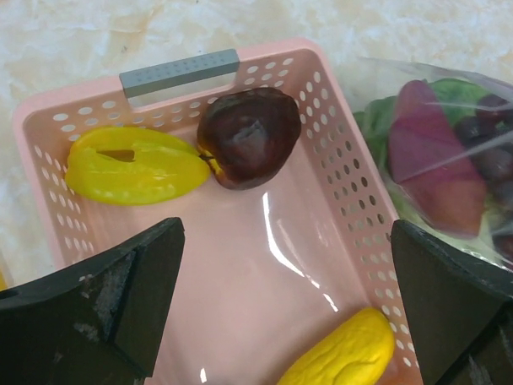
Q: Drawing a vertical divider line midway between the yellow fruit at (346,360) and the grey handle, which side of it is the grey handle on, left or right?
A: Left
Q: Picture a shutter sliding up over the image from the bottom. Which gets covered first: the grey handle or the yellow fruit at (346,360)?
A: The yellow fruit
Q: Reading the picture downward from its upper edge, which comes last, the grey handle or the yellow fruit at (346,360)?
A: The yellow fruit
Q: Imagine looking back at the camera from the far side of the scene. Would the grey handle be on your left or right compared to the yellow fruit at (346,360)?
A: Right
